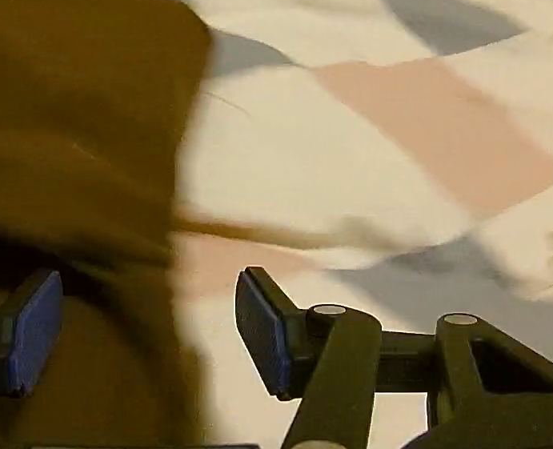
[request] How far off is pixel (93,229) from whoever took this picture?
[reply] 172 mm
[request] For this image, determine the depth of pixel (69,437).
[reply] 148 mm
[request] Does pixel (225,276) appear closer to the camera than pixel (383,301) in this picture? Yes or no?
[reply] yes
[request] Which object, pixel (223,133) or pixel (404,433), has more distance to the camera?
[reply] pixel (223,133)
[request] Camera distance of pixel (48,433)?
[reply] 146 mm
